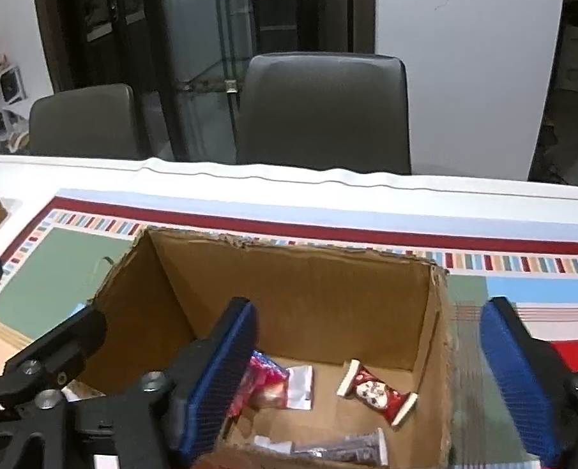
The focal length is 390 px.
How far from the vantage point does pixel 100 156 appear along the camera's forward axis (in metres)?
0.819

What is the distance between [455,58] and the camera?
1.067 metres

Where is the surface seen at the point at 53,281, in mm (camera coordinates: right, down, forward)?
(-341, 73, 492)

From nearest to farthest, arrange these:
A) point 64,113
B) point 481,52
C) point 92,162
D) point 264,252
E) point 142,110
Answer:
point 264,252 → point 92,162 → point 64,113 → point 481,52 → point 142,110

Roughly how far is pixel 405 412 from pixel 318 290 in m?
0.127

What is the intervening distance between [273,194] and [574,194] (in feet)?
1.570

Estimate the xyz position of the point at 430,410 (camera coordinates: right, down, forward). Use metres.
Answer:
(0.081, 0.111, 0.214)

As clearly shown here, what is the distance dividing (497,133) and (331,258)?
119.2cm

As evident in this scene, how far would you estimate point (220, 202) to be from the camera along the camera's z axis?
58.9 centimetres

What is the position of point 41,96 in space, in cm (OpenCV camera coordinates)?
(-135.9, -66.7, 170.5)

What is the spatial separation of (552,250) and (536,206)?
9.9 centimetres

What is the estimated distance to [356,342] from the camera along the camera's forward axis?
325 mm

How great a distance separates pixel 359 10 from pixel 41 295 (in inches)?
44.17

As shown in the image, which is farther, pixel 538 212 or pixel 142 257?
pixel 538 212

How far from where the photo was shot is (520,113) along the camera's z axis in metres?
1.109

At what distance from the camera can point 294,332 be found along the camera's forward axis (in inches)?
13.28

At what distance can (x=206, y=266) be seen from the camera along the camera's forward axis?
1.033ft

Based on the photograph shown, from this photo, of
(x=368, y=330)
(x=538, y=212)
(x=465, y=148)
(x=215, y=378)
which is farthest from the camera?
(x=465, y=148)

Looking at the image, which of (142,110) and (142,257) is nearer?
(142,257)

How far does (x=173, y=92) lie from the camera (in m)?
1.597

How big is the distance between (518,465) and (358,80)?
74.1 centimetres

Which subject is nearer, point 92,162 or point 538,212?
point 538,212

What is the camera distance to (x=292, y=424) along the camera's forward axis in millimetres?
315
